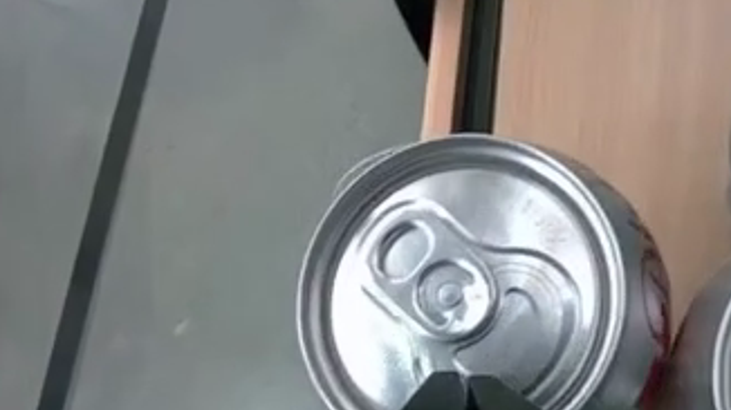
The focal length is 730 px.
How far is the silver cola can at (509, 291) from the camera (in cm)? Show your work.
Real span ≈ 6.3 cm
Opposite edges: (299, 290), (667, 293)
Apparent span = √((667 − 299)² + (293 − 290)²) = 368 px
Distance from the camera = focal length × real span ÷ apparent span = 730 × 6.3 ÷ 368 = 12.5 cm
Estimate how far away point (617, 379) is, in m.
0.111
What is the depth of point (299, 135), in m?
1.509
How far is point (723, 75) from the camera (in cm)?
24.1
